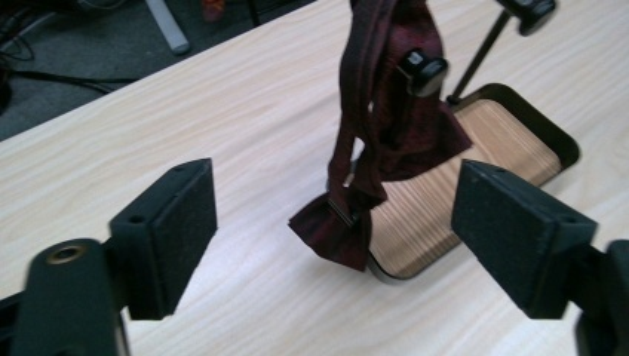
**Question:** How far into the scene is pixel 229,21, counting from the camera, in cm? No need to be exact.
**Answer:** 133 cm, roughly.

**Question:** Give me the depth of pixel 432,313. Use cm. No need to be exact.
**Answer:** 24 cm, roughly.

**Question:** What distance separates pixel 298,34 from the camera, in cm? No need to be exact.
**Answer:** Somewhere near 38 cm.

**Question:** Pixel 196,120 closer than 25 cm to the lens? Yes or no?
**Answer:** no

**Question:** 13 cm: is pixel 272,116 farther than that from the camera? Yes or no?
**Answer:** yes

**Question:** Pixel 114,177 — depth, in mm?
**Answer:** Looks like 297 mm.

